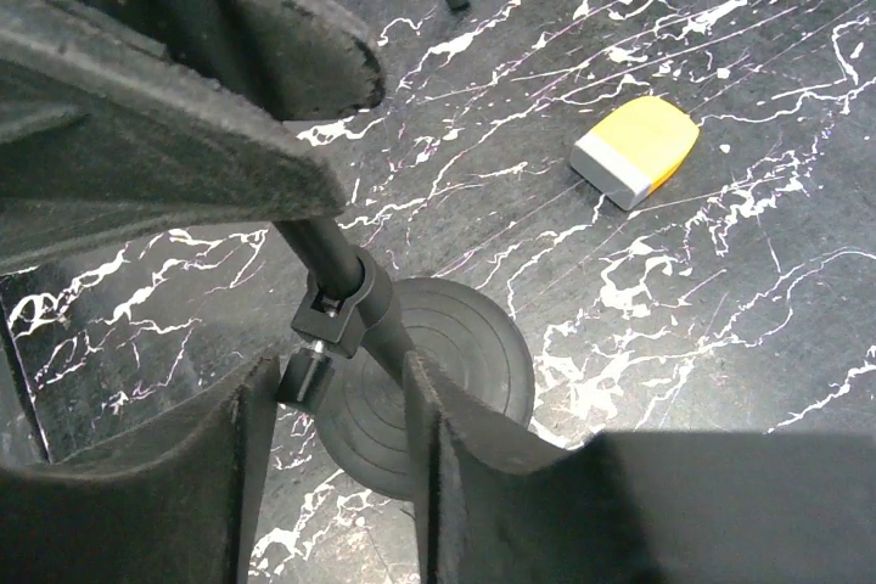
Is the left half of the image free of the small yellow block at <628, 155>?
Yes

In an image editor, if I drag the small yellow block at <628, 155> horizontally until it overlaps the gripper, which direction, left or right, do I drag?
Left

